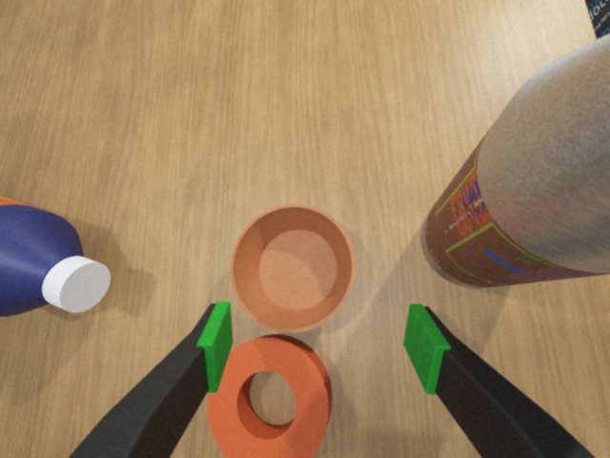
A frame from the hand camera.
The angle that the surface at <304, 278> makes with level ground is 0°.
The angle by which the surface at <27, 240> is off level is 52°.
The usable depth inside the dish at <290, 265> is 0.7 in.
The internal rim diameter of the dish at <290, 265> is 2.6 in.
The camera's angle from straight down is 17°.
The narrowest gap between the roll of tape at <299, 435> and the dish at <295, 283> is 0.2 in.
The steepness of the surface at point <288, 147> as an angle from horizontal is 0°.
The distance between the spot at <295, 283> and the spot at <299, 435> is 3.0 in.
